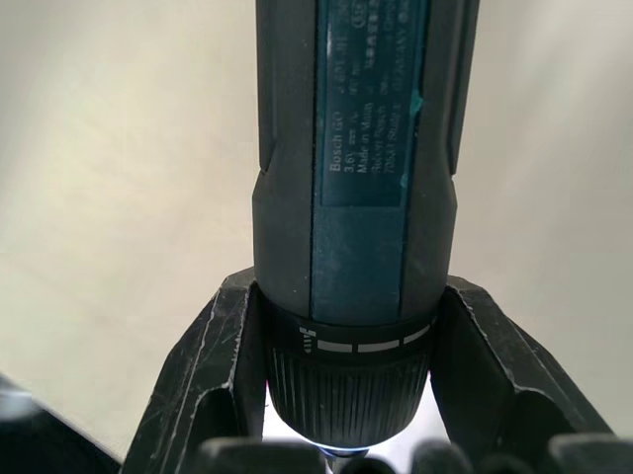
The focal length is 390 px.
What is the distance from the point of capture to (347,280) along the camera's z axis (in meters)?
0.064

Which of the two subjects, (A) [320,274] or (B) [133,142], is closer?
(A) [320,274]

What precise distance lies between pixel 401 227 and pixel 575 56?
7.5 centimetres

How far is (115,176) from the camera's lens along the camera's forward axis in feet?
0.432

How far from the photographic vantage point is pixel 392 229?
2.39 inches

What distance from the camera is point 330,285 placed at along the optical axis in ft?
0.212

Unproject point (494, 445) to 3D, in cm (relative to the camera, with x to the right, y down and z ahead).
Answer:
(2.9, 3.4, 6.2)

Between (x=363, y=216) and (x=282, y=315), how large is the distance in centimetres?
2.5

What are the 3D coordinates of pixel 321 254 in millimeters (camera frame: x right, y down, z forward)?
(1, 3, 63)

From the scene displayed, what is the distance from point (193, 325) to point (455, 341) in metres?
0.049

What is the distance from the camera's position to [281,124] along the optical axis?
0.061m

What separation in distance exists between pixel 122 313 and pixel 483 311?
0.400 feet

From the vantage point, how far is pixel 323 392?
0.072 m

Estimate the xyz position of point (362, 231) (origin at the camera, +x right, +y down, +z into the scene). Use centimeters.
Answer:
(0.7, 0.0, 6.1)

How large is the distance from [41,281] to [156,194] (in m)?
0.061

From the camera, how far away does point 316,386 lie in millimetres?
72

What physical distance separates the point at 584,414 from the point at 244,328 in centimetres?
5.4

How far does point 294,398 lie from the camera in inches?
3.07

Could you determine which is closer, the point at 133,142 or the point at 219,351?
the point at 219,351

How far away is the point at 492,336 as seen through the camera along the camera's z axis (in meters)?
0.064
